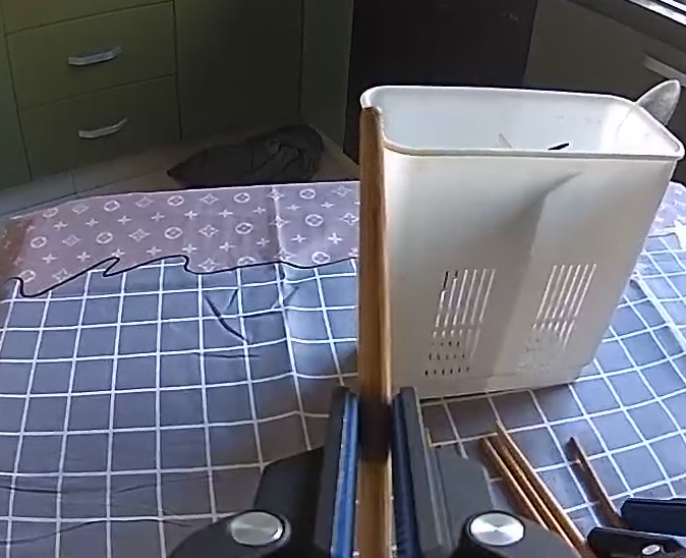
Please determine how far apart pixel <536, 498> and pixel <176, 371> are. [centimetres] No need to be exact. Return JSON. -> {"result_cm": 21}
Please determine how far apart pixel <268, 381> and pixel <175, 156> are. [centimetres] No need to be exact. Return JSON. -> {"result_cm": 166}
Please determine how far apart pixel <231, 229> and pixel <285, 376> are. [centimetres] No need to be exact. Return JSON. -> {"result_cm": 15}
How big is the depth gap between pixel <25, 54> and pixel <285, 376>, in centimetres? No need to be exact. Return JSON. -> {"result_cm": 106}
pixel <231, 229> further from lens than pixel <175, 156>
Return JSON. -> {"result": false}
